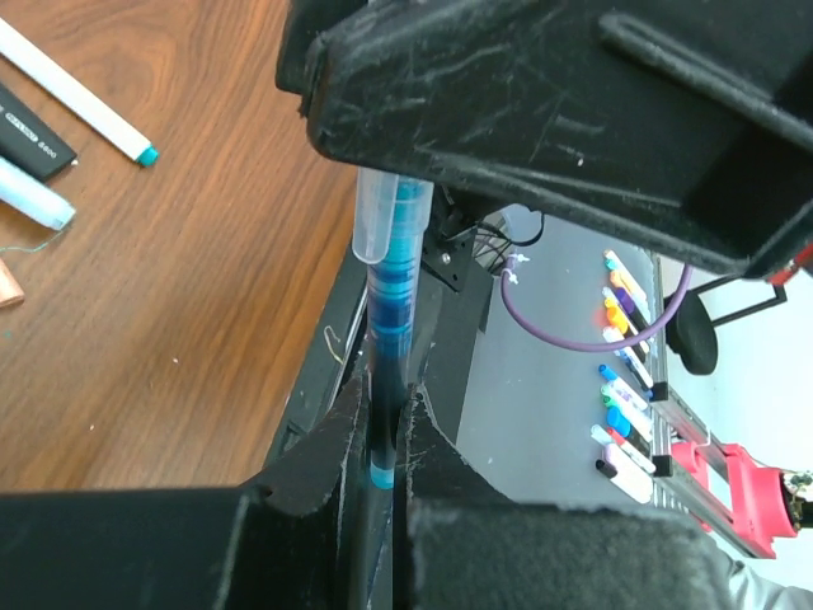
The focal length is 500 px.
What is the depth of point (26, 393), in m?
0.210
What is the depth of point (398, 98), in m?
0.056
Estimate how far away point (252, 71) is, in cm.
34.4
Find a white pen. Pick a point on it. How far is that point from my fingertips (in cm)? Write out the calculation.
Where the fingertips would meet: pixel (387, 391), depth: about 14.8 cm
White pen: pixel (23, 193), depth: about 21.1 cm
Forward = object depth - fingertip depth = 21.1 - 14.8 = 6.3 cm
Right of the fingertips: about -16.1 cm
Down from the fingertips: about -7.4 cm
Straight-line distance = sqrt(forward^2 + right^2 + down^2) = sqrt(6.3^2 + (-16.1)^2 + (-7.4)^2) = 18.8 cm
